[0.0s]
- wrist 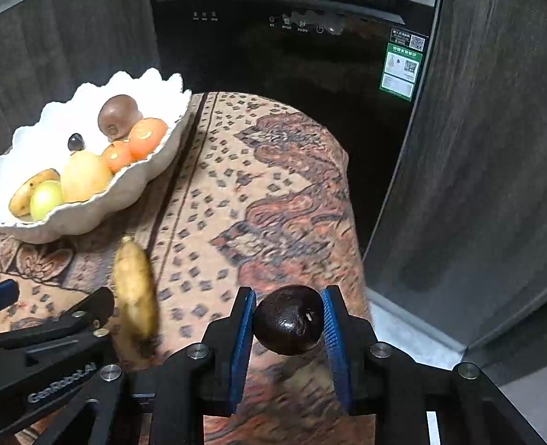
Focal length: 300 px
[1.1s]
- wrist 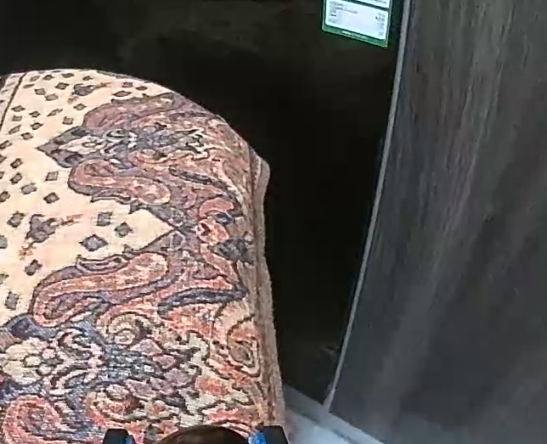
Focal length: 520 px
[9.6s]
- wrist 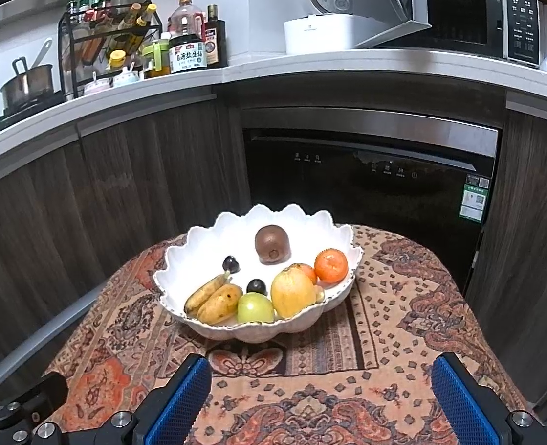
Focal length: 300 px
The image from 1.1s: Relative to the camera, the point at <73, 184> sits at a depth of 0.272 meters.
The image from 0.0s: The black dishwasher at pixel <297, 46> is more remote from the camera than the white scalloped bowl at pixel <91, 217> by 0.153 meters.
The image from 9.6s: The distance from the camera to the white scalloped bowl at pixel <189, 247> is 0.475 meters.
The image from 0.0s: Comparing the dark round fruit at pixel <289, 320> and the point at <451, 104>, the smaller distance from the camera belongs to the dark round fruit at pixel <289, 320>.
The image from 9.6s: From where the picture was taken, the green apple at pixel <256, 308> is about 0.338 meters away.
